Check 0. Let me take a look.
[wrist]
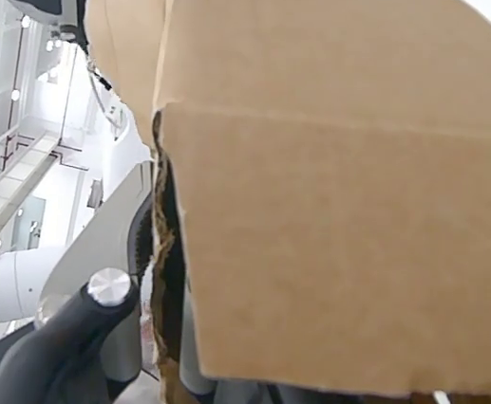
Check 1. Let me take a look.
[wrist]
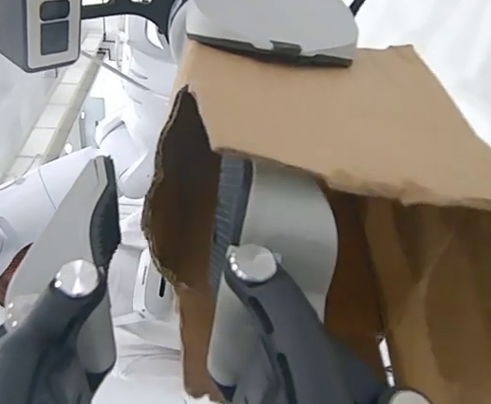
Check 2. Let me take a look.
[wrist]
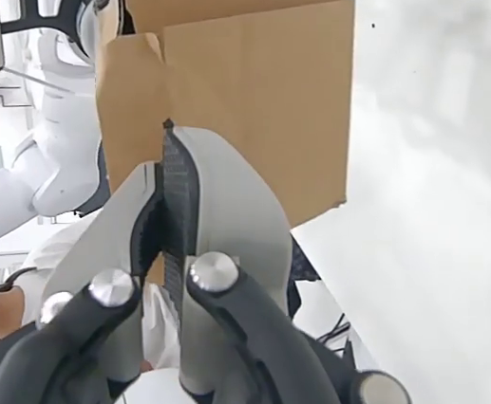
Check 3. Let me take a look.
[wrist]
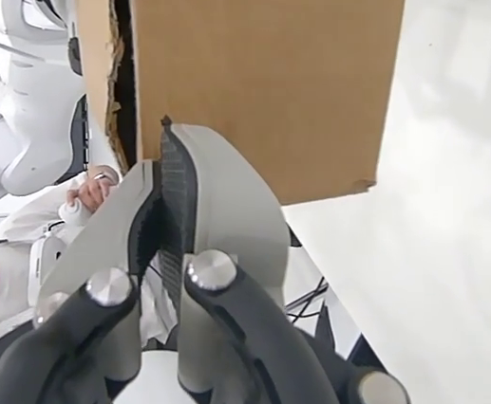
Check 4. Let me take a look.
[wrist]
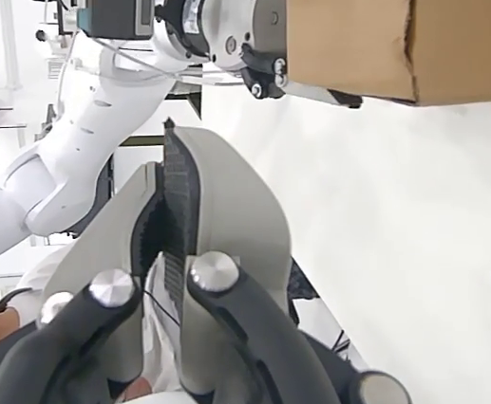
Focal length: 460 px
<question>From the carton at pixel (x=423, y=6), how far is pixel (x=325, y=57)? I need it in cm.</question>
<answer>5.7</answer>
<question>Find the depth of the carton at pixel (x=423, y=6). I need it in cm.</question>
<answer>18.5</answer>
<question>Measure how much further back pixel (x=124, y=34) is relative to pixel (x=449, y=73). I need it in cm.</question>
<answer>4.0</answer>
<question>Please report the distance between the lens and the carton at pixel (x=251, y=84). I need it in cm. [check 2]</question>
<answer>15.4</answer>
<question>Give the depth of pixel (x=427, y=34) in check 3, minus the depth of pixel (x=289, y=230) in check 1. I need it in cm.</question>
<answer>16.6</answer>
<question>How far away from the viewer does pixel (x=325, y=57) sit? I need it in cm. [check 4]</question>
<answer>23.1</answer>
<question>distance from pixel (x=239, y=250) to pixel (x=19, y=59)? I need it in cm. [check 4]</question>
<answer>645.5</answer>
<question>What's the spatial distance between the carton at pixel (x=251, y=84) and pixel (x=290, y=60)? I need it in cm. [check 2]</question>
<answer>1.8</answer>
